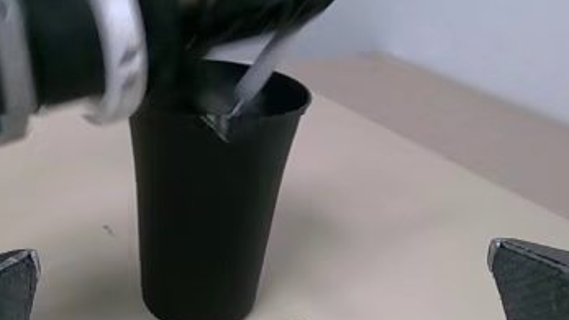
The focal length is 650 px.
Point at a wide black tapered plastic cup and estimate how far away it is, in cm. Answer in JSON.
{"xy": [209, 189], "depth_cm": 26.8}
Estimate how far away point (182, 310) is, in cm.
31.1
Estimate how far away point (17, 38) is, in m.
0.191
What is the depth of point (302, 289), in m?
0.351
